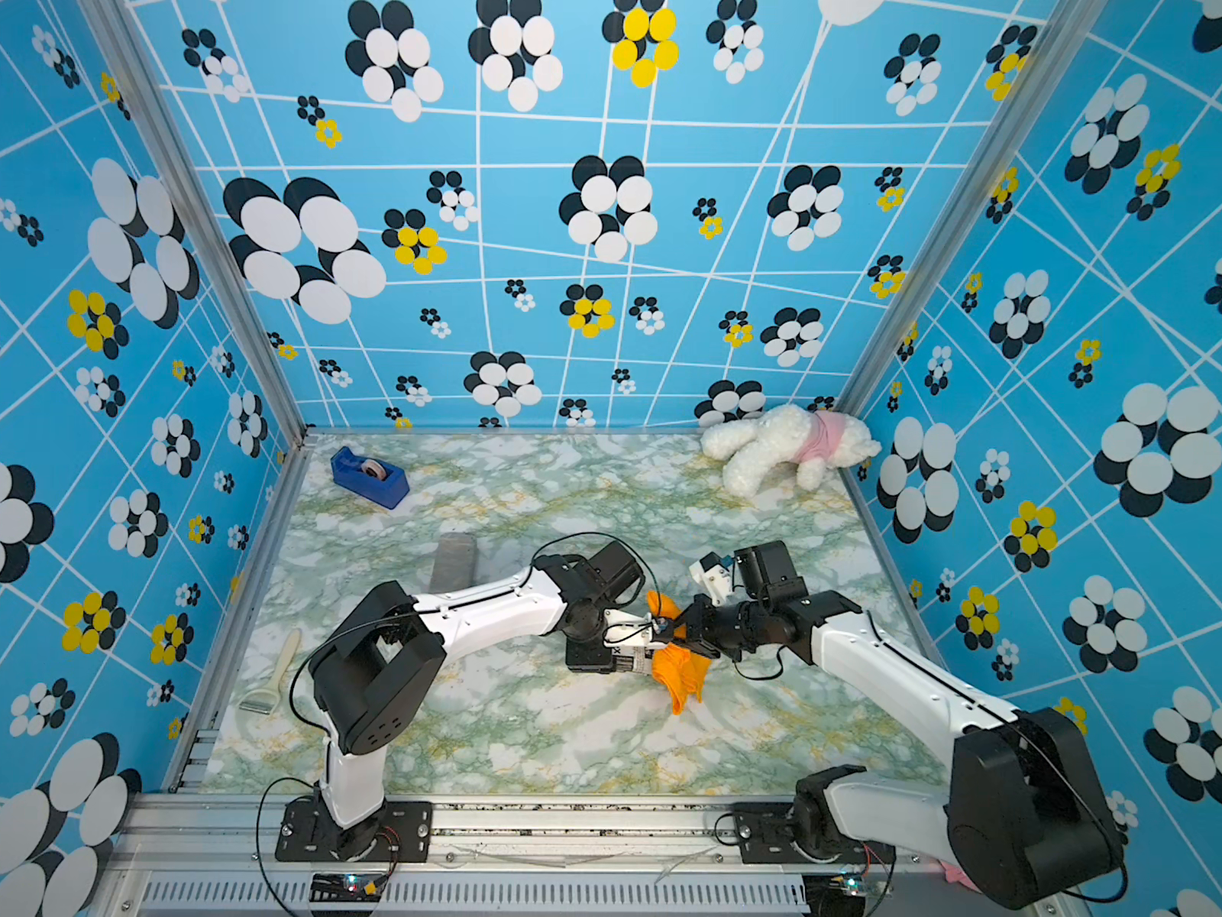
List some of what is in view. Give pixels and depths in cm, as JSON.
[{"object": "blue tape dispenser", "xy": [386, 486], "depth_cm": 106.6}, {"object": "white plush toy pink shirt", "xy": [811, 442], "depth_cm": 108.1}, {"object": "aluminium frame rail front", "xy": [490, 857], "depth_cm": 73.7}]
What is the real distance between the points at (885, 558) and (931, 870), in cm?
51.9
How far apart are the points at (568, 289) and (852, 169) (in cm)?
47.2
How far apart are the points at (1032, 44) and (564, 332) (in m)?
0.741
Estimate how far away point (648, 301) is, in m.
1.033
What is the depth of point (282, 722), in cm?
84.8
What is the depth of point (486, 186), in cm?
88.2
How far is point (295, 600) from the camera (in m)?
0.977
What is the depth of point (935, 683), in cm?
49.2
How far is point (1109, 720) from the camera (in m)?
0.680
